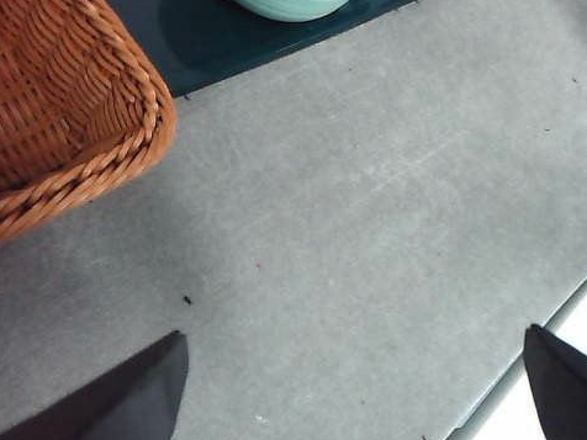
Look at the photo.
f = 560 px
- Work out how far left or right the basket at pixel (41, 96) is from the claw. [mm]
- left 165 mm
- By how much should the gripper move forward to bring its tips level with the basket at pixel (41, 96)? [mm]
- 188 mm
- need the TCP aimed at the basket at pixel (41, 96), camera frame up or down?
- up
